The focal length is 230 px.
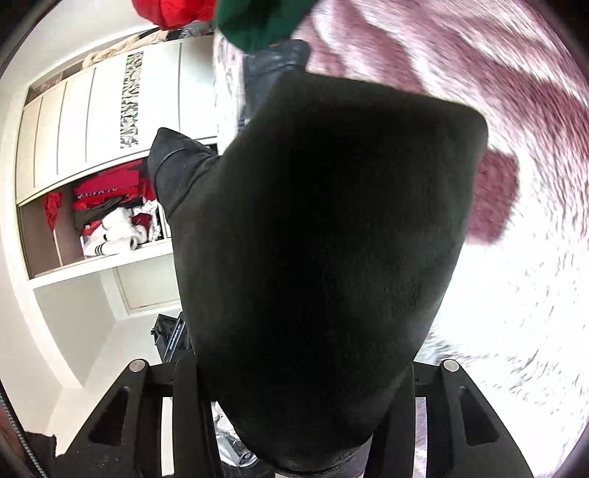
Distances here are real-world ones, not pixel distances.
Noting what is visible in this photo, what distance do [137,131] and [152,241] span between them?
90.2 centimetres

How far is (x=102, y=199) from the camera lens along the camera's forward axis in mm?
1347

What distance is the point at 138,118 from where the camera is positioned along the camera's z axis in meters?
1.215

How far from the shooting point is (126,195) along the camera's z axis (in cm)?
143.6

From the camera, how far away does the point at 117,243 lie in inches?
53.82

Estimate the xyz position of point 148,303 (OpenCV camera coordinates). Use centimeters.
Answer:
(-222.0, 84.1, 286.8)

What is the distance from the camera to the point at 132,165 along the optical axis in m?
1.365

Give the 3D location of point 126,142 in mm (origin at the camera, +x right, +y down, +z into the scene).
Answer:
(-1291, -818, 1250)

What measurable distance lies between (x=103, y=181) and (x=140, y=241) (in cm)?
62.0

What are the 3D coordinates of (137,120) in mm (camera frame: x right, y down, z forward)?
(-1194, -978, 1220)

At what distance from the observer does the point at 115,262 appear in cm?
136.7

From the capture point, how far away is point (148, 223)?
1543 millimetres

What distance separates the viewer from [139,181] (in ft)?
4.734
